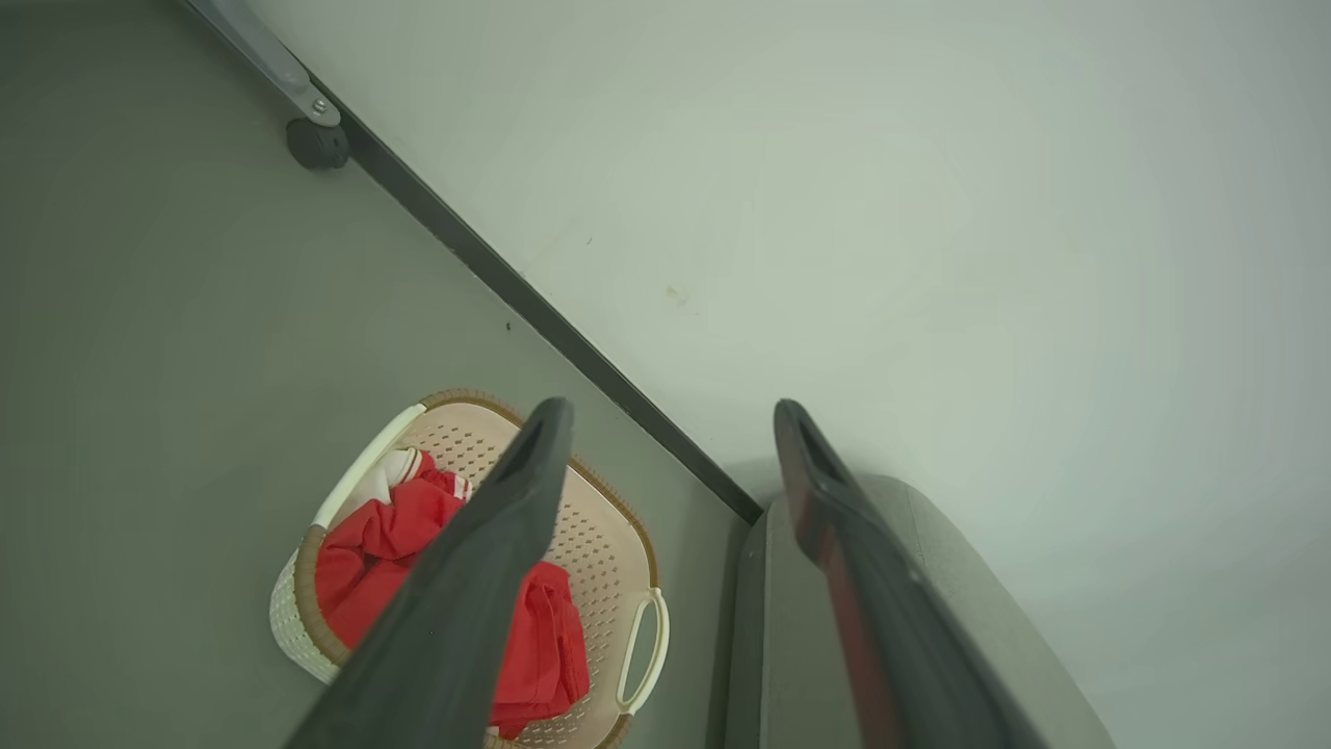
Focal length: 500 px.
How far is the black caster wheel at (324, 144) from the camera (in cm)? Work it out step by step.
Physical size: about 6.2 cm
Edges: (287, 144), (347, 144)
Apparent size = 347 - 287 = 60 px
Depth = focal length * physical size / apparent size = 500 * 6.2 / 60 = 51.7 cm
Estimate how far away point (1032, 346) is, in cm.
60.7
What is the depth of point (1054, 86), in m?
0.442
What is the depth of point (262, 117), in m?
0.531
